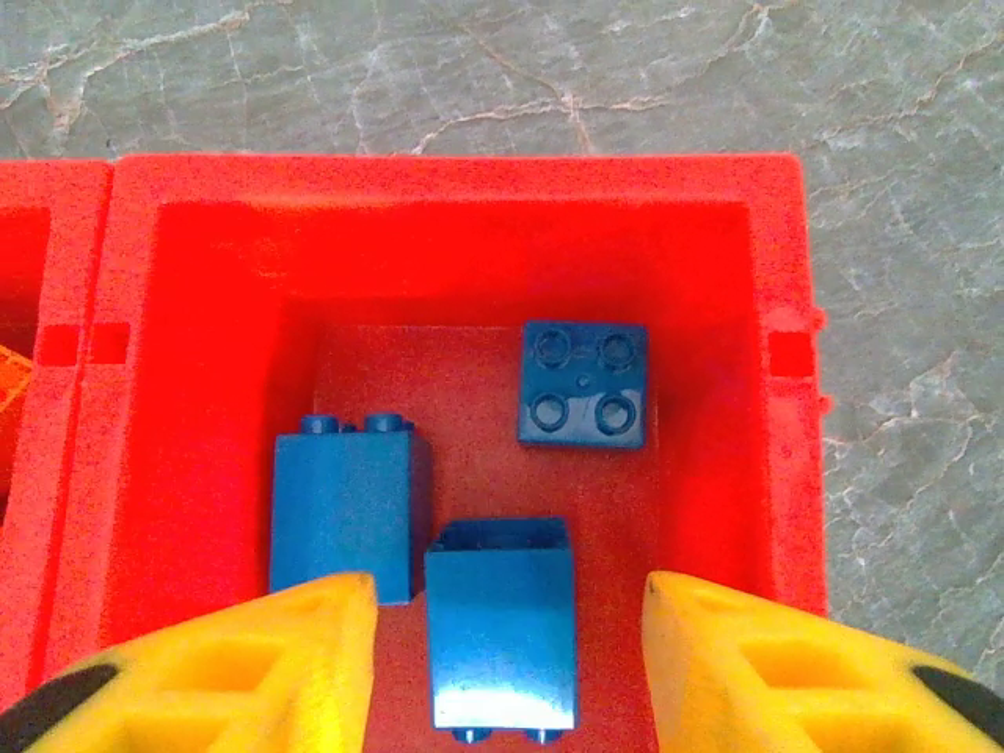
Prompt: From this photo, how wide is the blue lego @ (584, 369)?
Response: 3.1 centimeters

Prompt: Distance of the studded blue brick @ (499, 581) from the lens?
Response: 12.9 centimeters

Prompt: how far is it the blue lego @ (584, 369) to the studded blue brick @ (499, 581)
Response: 5.6 centimeters

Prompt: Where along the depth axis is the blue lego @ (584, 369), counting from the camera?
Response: 15.5 centimeters

